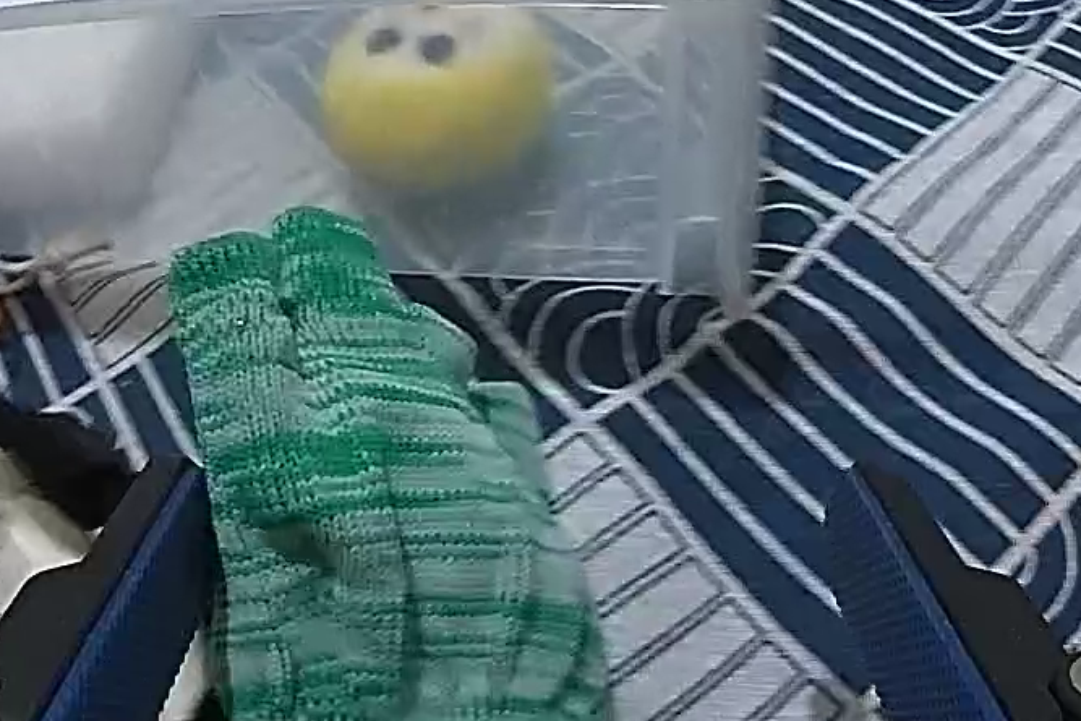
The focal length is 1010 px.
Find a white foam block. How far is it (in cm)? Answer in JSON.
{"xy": [62, 44], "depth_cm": 16.7}
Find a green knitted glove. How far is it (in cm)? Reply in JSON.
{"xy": [401, 613], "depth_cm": 11.0}
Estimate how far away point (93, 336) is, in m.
0.21
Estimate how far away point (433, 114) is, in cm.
16.9
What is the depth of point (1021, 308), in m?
0.18
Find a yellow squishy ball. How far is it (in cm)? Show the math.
Pixel: (441, 94)
Edge pixels: (320, 102), (556, 102)
Size in the image = 556 - 320 = 236 px
Actual size ≈ 4.1 cm
Depth = focal length * actual size / size in the image = 1010 * 4.1 / 236 = 17.5 cm
